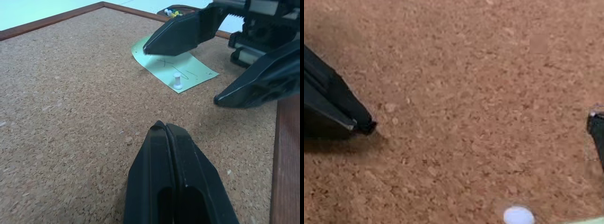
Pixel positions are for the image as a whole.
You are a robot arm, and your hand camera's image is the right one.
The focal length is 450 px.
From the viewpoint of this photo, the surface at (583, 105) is 0.15 m away.
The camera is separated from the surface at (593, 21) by 0.19 m.
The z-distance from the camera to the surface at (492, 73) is 0.16 m.
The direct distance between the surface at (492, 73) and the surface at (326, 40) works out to 0.07 m.
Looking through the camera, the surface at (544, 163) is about 0.13 m away.
